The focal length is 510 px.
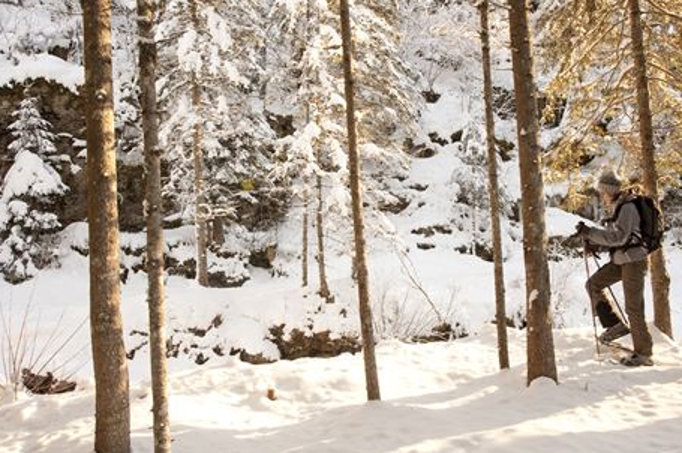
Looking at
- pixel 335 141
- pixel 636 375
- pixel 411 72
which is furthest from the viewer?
pixel 411 72

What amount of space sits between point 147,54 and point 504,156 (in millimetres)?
25087

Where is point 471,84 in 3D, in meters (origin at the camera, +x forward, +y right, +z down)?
(30.58, 7.96, -8.62)

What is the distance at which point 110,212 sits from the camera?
5408mm

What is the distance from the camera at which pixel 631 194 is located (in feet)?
24.1

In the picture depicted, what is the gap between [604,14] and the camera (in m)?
8.10

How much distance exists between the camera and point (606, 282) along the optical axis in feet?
24.8

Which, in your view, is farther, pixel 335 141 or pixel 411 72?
pixel 411 72

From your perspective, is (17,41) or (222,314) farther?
(17,41)

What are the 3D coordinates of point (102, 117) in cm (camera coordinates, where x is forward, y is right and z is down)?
(532, -240, -110)

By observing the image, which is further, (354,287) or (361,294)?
(354,287)

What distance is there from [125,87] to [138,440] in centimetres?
1794

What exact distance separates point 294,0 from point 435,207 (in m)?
12.5

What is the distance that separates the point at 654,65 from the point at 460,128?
2030cm

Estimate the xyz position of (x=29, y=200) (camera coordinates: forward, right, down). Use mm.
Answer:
(18308, -10725, -911)

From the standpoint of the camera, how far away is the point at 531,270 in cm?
660

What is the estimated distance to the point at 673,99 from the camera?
857 cm

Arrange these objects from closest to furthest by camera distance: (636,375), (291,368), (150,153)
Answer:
1. (150,153)
2. (636,375)
3. (291,368)

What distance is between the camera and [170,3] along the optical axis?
15459 millimetres

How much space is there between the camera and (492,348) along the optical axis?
9.25 metres

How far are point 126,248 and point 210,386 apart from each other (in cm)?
1433

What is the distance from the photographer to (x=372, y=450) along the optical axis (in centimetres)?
533

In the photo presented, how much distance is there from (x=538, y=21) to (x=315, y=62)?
7396 mm
